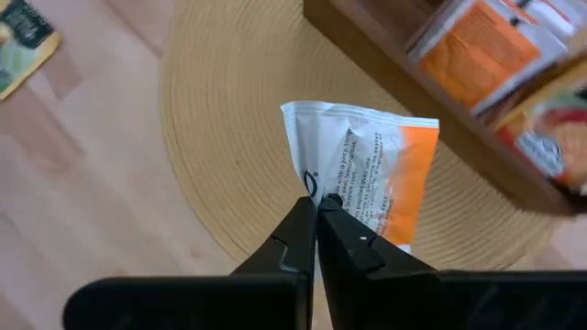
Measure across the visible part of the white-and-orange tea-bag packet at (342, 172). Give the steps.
True size: about 5.1 cm
Endpoints: (293, 164), (424, 186)
Apparent size = sqrt((424 - 293)^2 + (186 - 164)^2) = 133 px
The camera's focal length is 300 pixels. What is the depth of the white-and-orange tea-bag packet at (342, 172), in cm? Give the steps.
Depth = focal length * true size / apparent size = 300 * 5.1 / 133 = 11.5 cm
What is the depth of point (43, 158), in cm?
25.3
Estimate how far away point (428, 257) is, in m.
0.25
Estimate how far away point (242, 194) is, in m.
0.26
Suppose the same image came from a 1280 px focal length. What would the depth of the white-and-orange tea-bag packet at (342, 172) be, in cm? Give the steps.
Depth = focal length * true size / apparent size = 1280 * 5.1 / 133 = 49.1 cm
